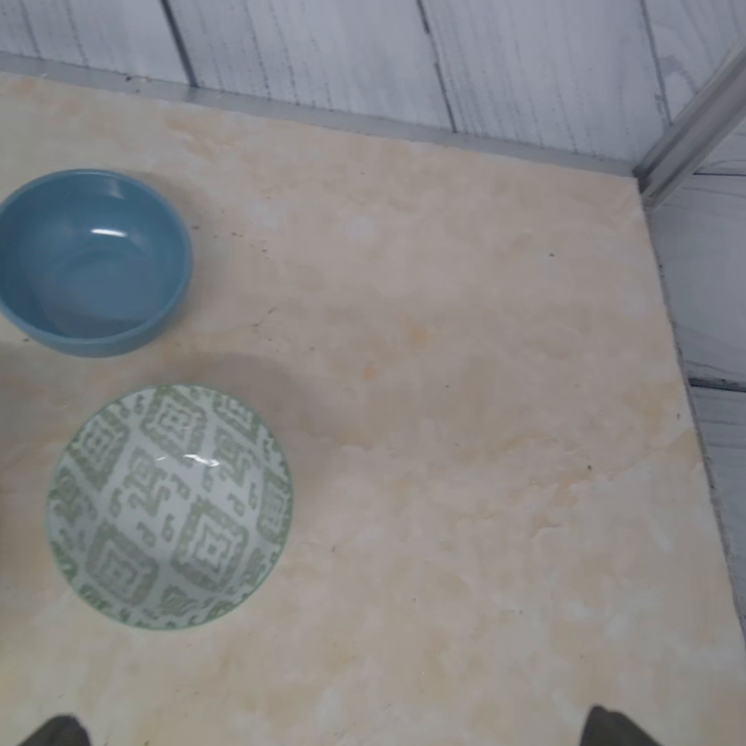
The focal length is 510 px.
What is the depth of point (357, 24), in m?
0.40
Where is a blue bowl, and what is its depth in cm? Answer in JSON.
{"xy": [85, 239], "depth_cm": 34.6}
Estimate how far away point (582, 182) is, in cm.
47.1
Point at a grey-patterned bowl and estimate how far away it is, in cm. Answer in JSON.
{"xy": [172, 481], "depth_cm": 30.2}
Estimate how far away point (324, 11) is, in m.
0.40
